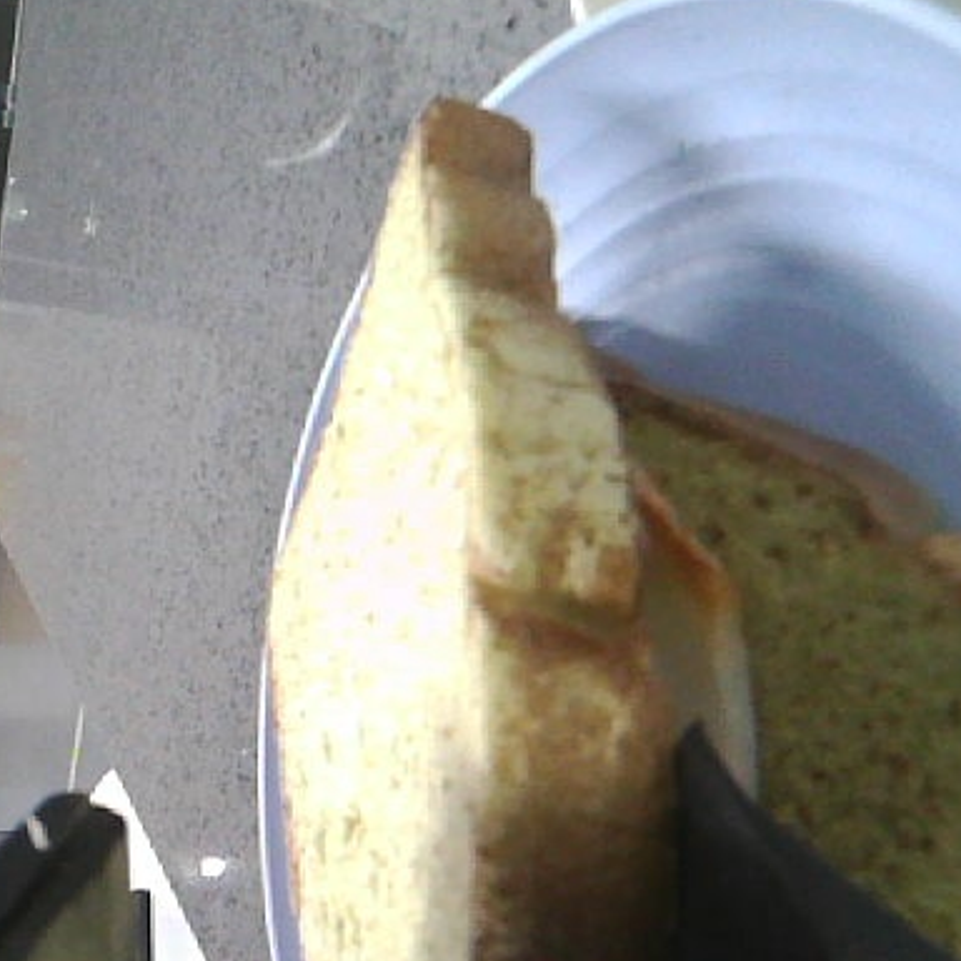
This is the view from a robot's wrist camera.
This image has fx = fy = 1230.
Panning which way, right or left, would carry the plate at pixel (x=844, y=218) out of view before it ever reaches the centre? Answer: left
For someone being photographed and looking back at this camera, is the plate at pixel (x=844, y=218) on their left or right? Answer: left
